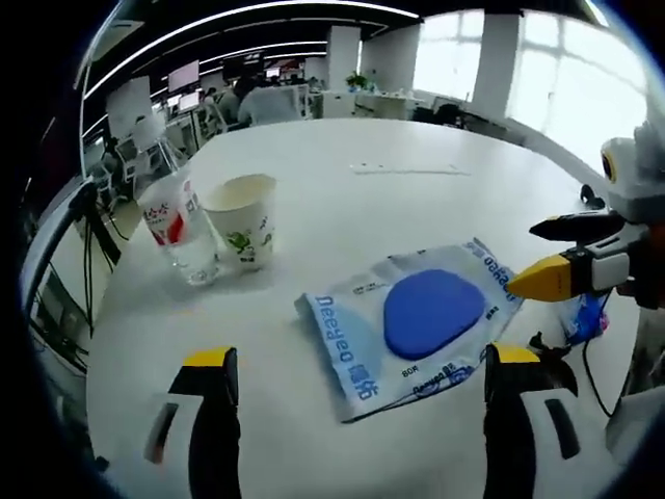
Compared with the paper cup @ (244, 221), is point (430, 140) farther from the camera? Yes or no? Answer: yes
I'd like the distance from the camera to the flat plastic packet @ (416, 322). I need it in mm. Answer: 173 mm
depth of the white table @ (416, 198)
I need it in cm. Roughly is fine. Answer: 34 cm
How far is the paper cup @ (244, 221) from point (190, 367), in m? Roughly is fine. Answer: 0.13 m
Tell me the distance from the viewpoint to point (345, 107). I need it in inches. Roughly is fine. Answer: 100 in
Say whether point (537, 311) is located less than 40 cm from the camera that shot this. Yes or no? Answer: yes
